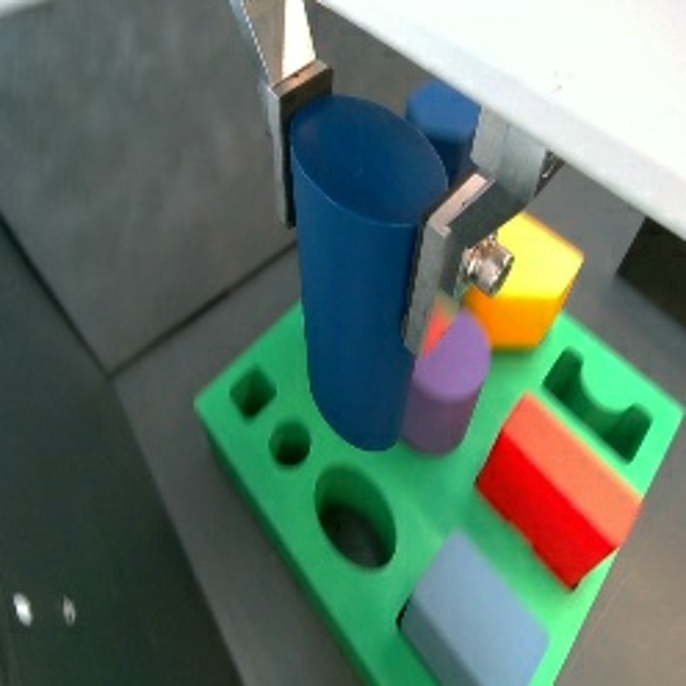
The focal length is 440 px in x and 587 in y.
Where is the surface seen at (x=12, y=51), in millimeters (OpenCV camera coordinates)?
(-238, -158, 305)

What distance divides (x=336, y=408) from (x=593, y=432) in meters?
0.218

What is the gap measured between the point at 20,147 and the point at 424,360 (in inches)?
12.36

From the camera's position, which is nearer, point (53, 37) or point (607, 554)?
point (607, 554)

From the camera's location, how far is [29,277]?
1.034 feet

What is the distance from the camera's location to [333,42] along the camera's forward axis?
42.8 centimetres

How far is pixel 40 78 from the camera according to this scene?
0.314 m

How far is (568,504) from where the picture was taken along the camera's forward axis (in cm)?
20.6

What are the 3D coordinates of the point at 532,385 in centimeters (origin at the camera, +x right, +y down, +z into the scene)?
(12.7, 2.2, 29.3)

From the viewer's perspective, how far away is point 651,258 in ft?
1.248

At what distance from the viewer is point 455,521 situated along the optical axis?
25.0 centimetres

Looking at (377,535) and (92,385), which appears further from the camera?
(92,385)

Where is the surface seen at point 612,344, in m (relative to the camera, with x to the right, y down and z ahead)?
(0.230, 0.001, 0.373)

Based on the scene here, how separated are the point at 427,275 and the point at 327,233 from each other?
3.0cm

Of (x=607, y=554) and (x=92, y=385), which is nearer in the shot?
(x=607, y=554)

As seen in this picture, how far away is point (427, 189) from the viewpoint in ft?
0.418

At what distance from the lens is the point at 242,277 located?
40.0 centimetres

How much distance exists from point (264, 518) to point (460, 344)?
0.462 feet

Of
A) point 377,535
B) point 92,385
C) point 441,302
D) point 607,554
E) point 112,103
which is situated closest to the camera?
point 441,302

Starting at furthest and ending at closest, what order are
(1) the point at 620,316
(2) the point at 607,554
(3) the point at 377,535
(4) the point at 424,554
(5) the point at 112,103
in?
(1) the point at 620,316, (5) the point at 112,103, (3) the point at 377,535, (4) the point at 424,554, (2) the point at 607,554

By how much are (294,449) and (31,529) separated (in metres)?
0.160

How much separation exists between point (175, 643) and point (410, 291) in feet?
0.625

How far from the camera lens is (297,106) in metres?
0.143
